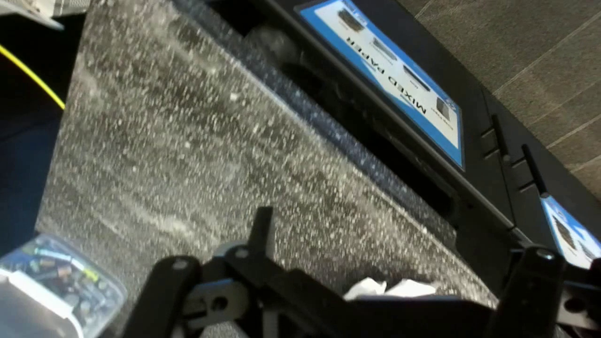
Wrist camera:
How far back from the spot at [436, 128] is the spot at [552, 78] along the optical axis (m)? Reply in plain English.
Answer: That's about 0.464 meters.
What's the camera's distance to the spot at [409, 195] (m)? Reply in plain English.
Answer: I'd say 0.277 meters.
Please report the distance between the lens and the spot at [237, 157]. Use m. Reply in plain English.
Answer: Depth: 0.293 meters.
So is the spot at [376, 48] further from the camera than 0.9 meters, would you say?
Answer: no
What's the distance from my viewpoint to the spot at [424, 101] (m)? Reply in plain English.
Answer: I'd say 0.501 meters.
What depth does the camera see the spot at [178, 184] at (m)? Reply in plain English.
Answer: Estimated at 0.337 meters.
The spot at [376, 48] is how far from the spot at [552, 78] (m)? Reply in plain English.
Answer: Somewhere around 0.694 meters.
